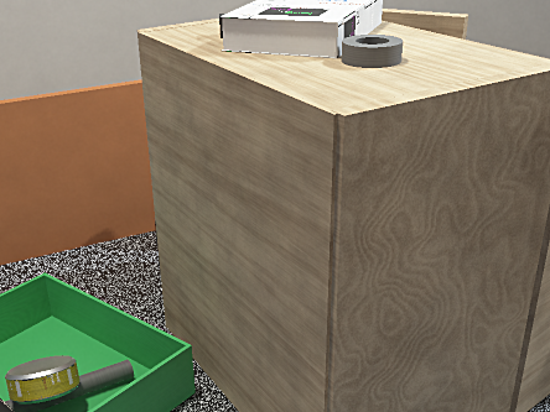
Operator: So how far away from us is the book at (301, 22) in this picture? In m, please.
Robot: About 0.725 m
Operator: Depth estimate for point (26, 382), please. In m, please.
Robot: About 0.803 m
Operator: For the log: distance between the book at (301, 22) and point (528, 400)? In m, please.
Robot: About 0.515 m
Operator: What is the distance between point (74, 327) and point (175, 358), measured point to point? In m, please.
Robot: About 0.249 m
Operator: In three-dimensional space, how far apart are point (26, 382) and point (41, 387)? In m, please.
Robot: About 0.018 m
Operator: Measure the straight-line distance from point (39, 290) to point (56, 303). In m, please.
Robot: About 0.033 m
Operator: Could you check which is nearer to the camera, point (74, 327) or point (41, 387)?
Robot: Point (41, 387)
